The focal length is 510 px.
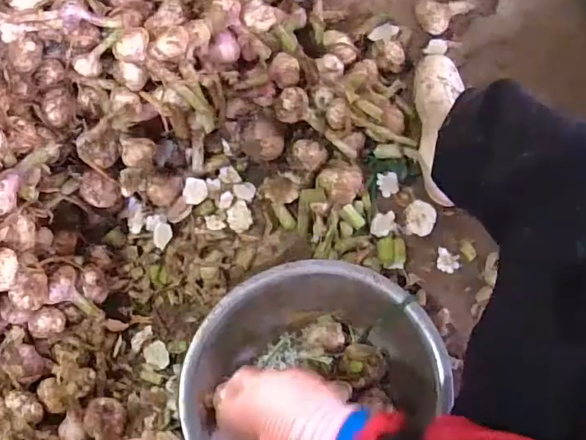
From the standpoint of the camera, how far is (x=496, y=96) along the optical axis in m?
0.488

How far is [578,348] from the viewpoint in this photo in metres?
0.289

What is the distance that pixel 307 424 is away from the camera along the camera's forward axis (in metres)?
0.376

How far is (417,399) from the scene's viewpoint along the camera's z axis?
622 mm

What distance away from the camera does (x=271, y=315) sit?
68.4 centimetres

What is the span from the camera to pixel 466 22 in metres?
0.851

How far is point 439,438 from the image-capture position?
0.341 m
